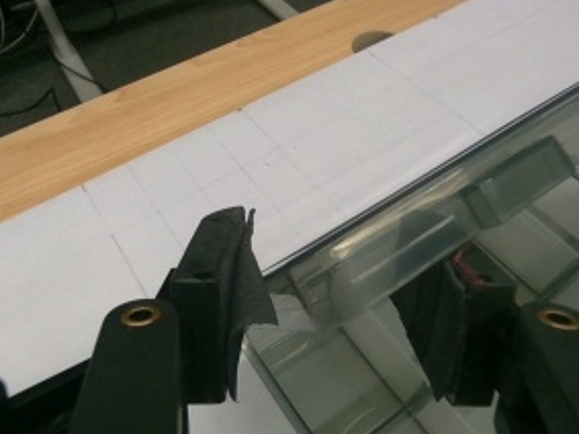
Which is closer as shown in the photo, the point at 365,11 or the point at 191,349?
the point at 191,349

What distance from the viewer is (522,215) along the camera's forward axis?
0.219 m

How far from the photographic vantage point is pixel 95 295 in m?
0.238

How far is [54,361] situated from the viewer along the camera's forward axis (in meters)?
0.217

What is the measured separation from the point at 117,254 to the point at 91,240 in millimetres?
21

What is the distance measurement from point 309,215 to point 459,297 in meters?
0.191

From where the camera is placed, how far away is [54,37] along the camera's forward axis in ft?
4.717

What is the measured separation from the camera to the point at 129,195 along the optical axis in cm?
27.8

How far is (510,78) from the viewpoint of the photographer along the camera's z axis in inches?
13.44

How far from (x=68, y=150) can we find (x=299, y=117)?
0.175 meters

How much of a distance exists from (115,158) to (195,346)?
27.8cm

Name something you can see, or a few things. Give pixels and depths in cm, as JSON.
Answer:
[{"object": "wooden strip", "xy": [50, 170], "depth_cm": 31.6}]

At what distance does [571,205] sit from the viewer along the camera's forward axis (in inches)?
9.76

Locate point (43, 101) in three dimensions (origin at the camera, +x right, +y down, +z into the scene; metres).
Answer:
(-0.796, -0.375, 1.409)

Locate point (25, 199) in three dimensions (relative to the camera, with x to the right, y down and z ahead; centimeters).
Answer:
(-18.3, -1.2, 30.1)

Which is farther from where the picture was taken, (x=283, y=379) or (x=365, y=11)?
(x=365, y=11)

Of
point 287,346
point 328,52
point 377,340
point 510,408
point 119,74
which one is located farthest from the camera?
point 119,74

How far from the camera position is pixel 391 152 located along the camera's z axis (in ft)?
0.977
